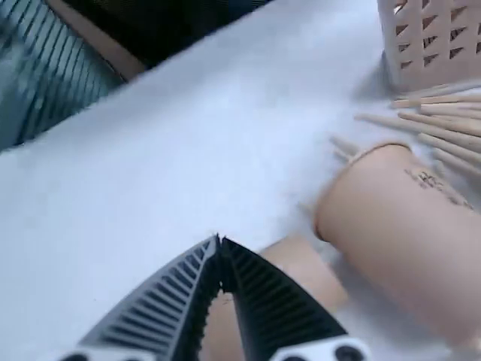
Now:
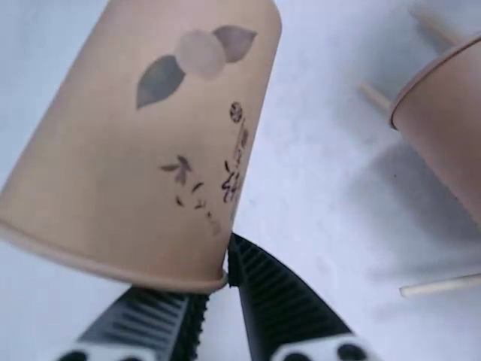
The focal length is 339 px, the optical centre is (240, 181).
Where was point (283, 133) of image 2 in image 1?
hidden
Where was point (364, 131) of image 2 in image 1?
[311, 242]
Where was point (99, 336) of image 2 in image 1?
on the gripper
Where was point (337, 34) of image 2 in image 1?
[279, 163]
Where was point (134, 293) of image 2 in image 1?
on the gripper
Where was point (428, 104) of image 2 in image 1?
[339, 211]
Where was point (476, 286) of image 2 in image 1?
out of view
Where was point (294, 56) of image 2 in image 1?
[247, 183]
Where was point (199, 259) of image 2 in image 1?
out of view
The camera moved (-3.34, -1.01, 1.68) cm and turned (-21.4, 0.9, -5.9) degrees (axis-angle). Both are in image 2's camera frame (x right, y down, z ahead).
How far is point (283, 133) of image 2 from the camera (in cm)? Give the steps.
In image 1: hidden, so can't triangulate
Depth: about 23.8 cm
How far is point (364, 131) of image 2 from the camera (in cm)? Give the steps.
In image 1: (311, 242)
Lens distortion: small
With the camera's turn undone = (311, 242) rotated by (21.4, -0.9, 5.9) degrees = (305, 121)
Disparity in x = 305 - 364 = -59 px
Pixels from centre = 305 - 240 = 65 px
Depth = (focal length * move right - pixels from centre * move ahead) / disparity = (339 * (-3.34) - 65 * 1.68) / (-59) = (-1132.26 - 109.2) / (-59) = -1241.46 / (-59) = 21.0 cm
